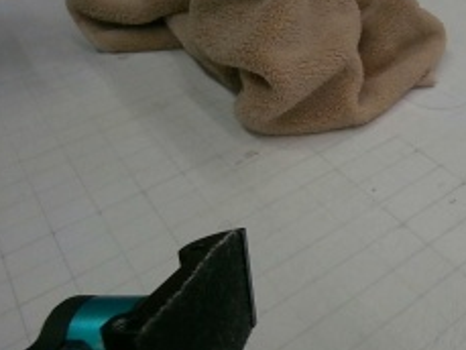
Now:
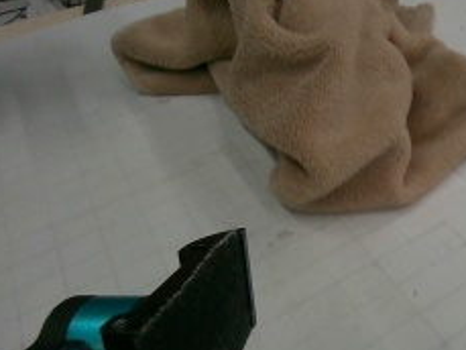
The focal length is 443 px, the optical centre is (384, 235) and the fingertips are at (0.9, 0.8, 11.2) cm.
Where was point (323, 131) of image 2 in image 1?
[282, 47]
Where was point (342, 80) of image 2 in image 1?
[298, 4]
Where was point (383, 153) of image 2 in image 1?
[338, 75]
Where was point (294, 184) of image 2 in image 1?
[257, 100]
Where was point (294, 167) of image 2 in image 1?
[256, 86]
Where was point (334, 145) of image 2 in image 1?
[293, 60]
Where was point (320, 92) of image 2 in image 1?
[278, 13]
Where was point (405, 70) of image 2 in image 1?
[354, 5]
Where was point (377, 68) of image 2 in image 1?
out of view
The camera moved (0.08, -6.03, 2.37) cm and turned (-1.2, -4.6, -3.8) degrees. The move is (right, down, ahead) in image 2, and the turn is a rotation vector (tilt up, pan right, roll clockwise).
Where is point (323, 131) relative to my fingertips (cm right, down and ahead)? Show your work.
In image 1: (282, 47)
Lens distortion: small
Without the rotation = (282, 47) rotated by (1.2, 4.6, 3.8) degrees = (331, 34)
Disparity in y = 34 - 131 = -97 px
Pixels from centre = 34 - 235 = -201 px
Depth = (focal length * move down - pixels from centre * move ahead) / disparity = (443 * (-6.03) - (-201) * 2.37) / (-97) = (-2671.29 - (-476.37)) / (-97) = -2194.92 / (-97) = 22.6 cm
Right of the camera = (x - centre x) * depth / focal length = (323 - 384) * 22.6 / 443 = -3.1 cm
Down from the camera = (y - centre y) * depth / focal length = (131 - 235) * 22.6 / 443 = -5.3 cm
Offset = (right, down, depth) - fingertips = (-3.1, -5.3, 22.6) - (0.9, 0.8, 11.2) = (-4.0, -6.1, 11.4) cm
If I closed now, would that point be between the fingertips? no
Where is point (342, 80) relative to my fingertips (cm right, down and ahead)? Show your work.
In image 1: (298, 4)
Lens distortion: small
Without the rotation = (298, 4) rotated by (1.2, 4.6, 3.8) degrees = (349, -9)
Disparity in y = -9 - 80 = -89 px
Pixels from centre = -9 - 235 = -244 px
Depth = (focal length * move down - pixels from centre * move ahead) / disparity = (443 * (-6.03) - (-244) * 2.37) / (-89) = (-2671.29 - (-578.28)) / (-89) = -2093.01 / (-89) = 23.5 cm
Right of the camera = (x - centre x) * depth / focal length = (342 - 384) * 23.5 / 443 = -2.2 cm
Down from the camera = (y - centre y) * depth / focal length = (80 - 235) * 23.5 / 443 = -8.2 cm
Offset = (right, down, depth) - fingertips = (-2.2, -8.2, 23.5) - (0.9, 0.8, 11.2) = (-3.1, -9.0, 12.3) cm
If I closed now, would that point be between the fingertips? no
